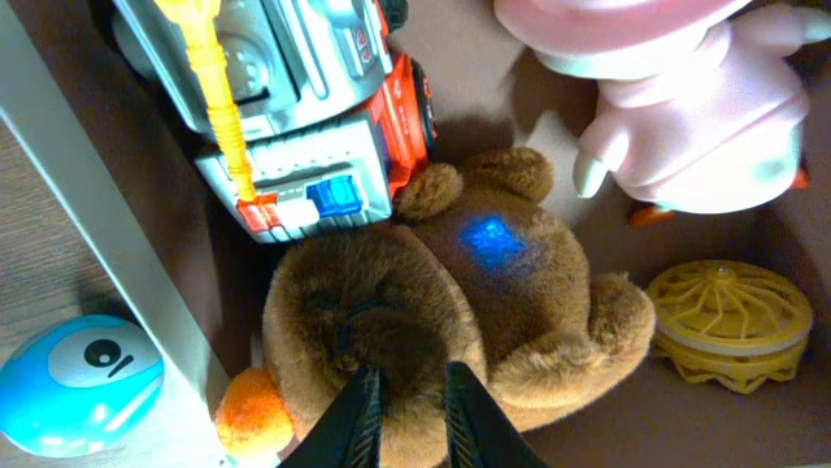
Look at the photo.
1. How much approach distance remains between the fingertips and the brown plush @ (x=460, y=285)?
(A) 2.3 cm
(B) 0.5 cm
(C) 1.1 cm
(A) 2.3 cm
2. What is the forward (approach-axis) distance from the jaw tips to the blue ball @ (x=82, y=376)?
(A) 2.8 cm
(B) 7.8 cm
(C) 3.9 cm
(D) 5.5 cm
(D) 5.5 cm
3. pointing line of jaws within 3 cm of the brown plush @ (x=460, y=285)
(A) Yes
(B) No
(A) Yes
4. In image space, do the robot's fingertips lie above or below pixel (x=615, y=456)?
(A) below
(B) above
(B) above
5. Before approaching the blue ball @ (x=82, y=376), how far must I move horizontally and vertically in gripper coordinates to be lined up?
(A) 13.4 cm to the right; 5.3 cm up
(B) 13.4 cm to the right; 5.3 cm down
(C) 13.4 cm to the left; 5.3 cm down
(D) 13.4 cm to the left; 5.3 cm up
(C) 13.4 cm to the left; 5.3 cm down
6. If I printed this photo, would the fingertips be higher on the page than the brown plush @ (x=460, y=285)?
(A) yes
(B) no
(B) no
